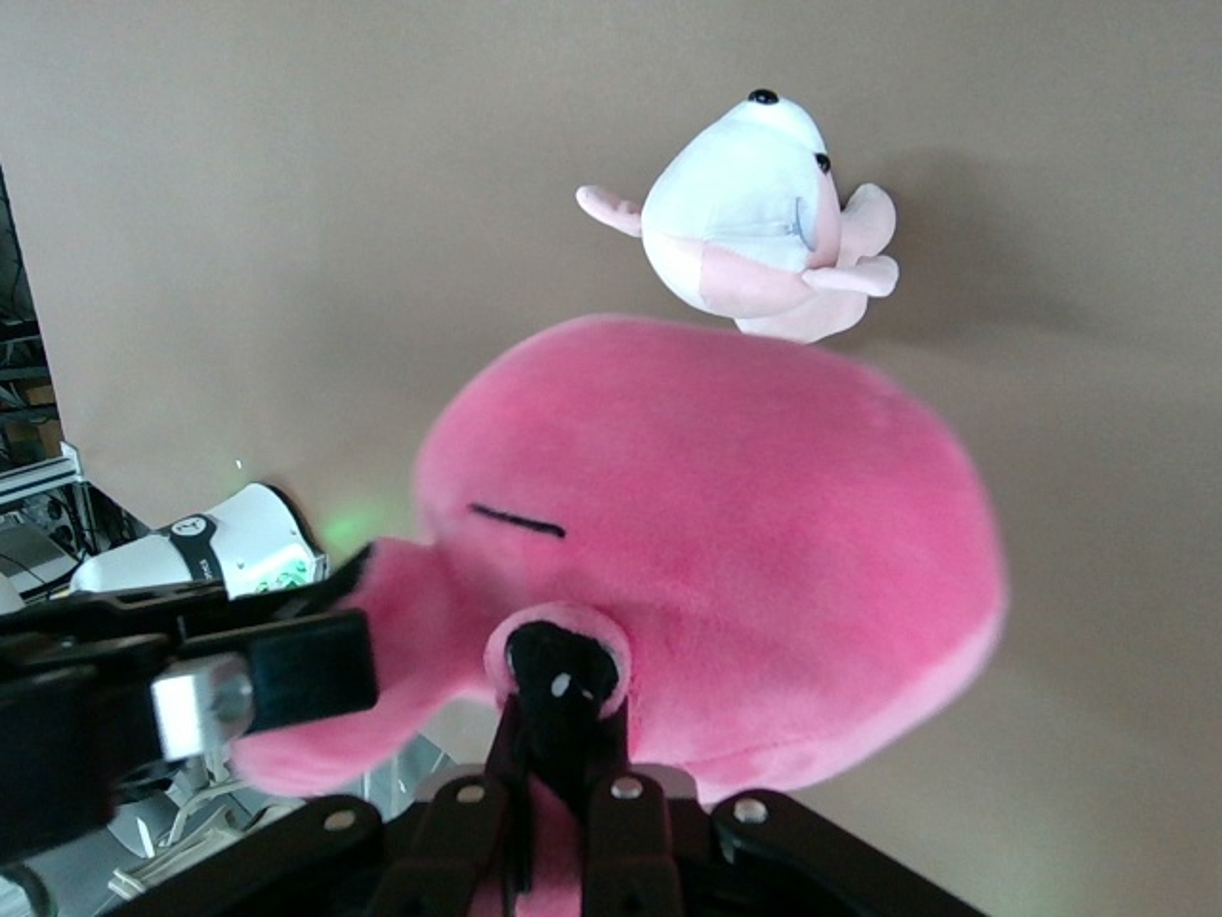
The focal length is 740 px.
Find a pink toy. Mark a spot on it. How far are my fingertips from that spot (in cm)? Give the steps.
Where the fingertips would meet: pixel (567, 730), depth: about 16.4 cm
Pink toy: pixel (732, 507), depth: about 15.0 cm
Forward = object depth - fingertip depth = 15.0 - 16.4 = -1.4 cm
Right of the fingertips: about 3.4 cm
Down from the fingertips: about -5.1 cm
Straight-line distance = sqrt(forward^2 + right^2 + down^2) = sqrt((-1.4)^2 + 3.4^2 + (-5.1)^2) = 6.3 cm
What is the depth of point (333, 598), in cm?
16.3
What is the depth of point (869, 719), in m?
0.148
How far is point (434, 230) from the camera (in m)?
0.690
